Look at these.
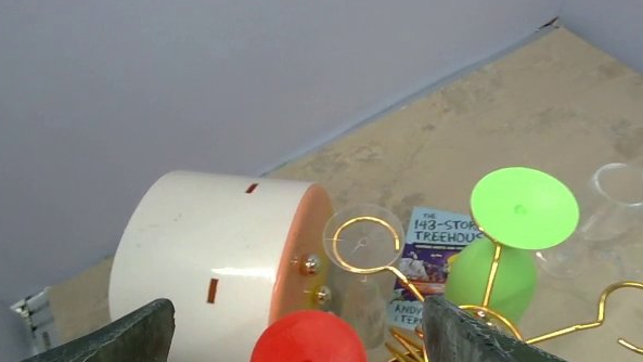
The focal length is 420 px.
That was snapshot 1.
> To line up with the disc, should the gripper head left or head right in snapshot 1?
right
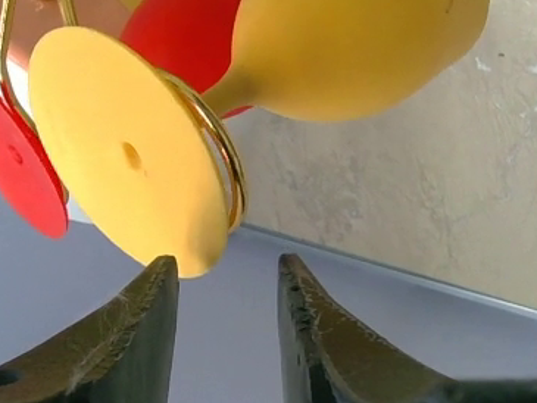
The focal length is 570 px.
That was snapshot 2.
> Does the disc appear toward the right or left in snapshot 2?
left
